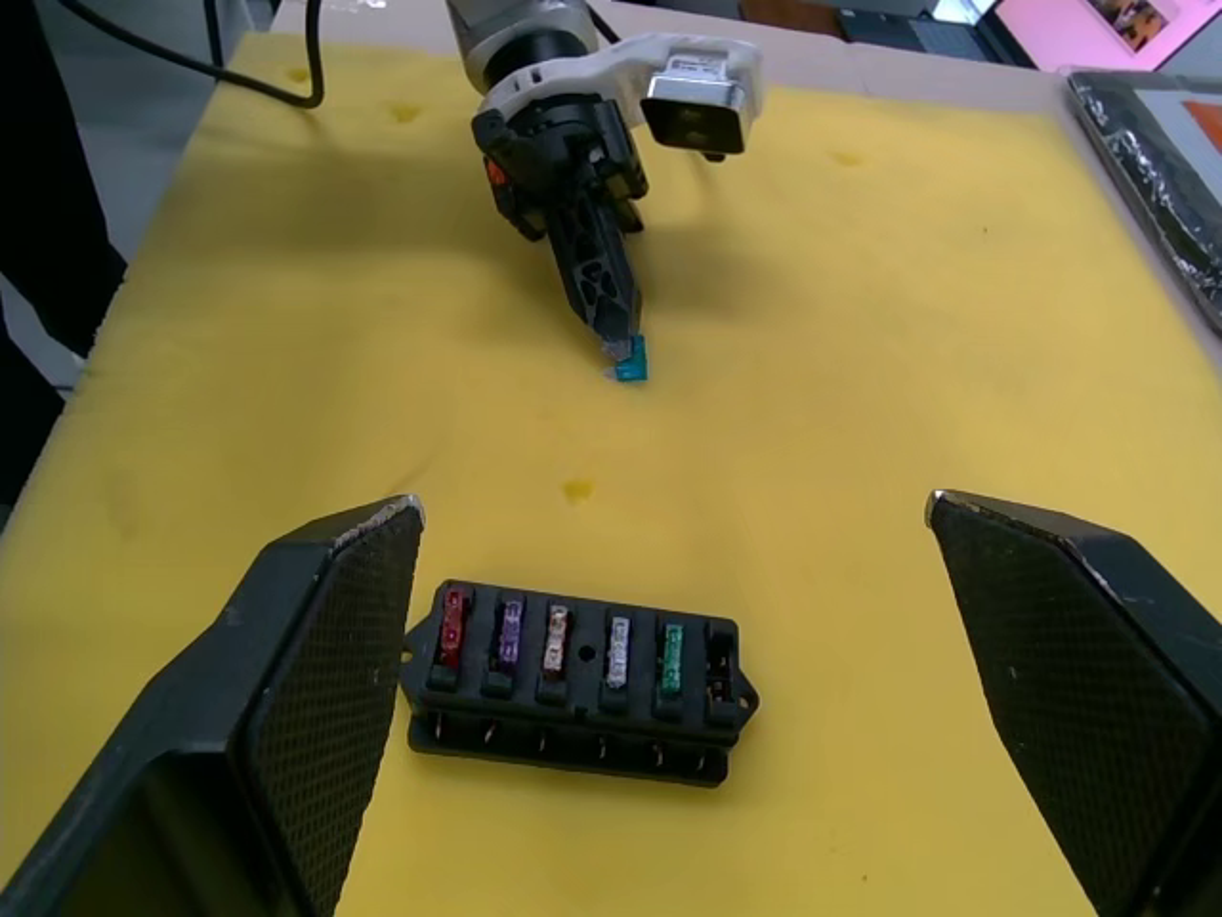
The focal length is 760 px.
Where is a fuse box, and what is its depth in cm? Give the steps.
Position in the image: (566, 682)
Edges: (570, 768), (590, 601)
Apparent size = sqrt((590 - 570)^2 + (768 - 601)^2) = 168 px
Actual size ≈ 4.5 cm
Distance = focal length * actual size / apparent size = 760 * 4.5 / 168 = 20.4 cm
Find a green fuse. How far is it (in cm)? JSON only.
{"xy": [673, 644], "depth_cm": 20.9}
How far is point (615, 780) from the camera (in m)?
0.22
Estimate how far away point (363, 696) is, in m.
0.08
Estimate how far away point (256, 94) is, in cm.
37.9
